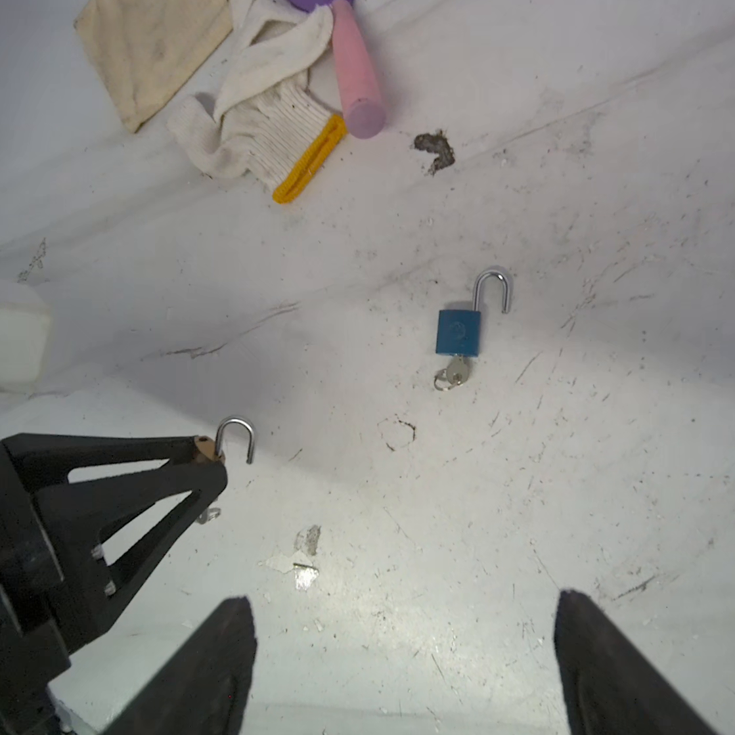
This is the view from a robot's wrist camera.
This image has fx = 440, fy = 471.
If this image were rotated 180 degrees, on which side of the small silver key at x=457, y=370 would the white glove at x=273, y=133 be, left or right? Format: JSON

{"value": "right"}

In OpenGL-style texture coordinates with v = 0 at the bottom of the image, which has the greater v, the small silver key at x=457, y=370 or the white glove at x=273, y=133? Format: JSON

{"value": "the white glove"}

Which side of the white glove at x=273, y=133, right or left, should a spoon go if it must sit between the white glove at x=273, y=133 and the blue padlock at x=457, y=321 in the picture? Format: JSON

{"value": "right"}

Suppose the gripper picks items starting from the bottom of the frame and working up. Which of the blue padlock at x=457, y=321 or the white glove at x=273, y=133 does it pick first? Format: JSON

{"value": "the blue padlock"}

